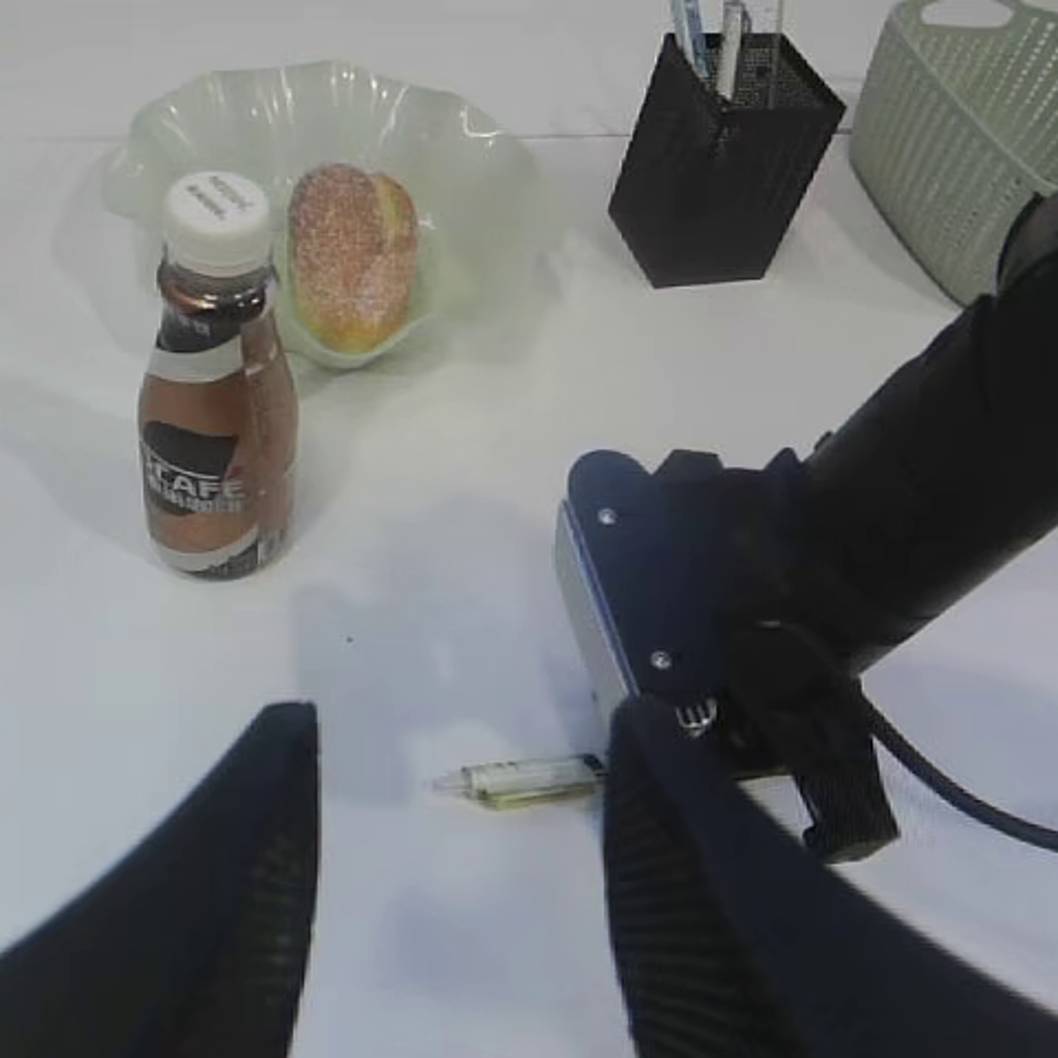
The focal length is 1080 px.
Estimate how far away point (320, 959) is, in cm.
35.2
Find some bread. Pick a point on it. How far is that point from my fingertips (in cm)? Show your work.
Where the fingertips would meet: at (465, 778), depth ≈ 12.0 cm
Bread: at (351, 252), depth ≈ 49.3 cm
Forward = object depth - fingertip depth = 49.3 - 12.0 = 37.3 cm
Right of the fingertips ≈ -4.5 cm
Down from the fingertips ≈ -14.1 cm
Total distance = sqrt(forward^2 + right^2 + down^2) = sqrt(37.3^2 + (-4.5)^2 + (-14.1)^2) = 40.1 cm
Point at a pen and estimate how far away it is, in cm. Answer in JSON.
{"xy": [521, 776], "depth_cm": 40.1}
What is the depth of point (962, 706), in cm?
45.3
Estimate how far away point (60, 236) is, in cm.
55.4
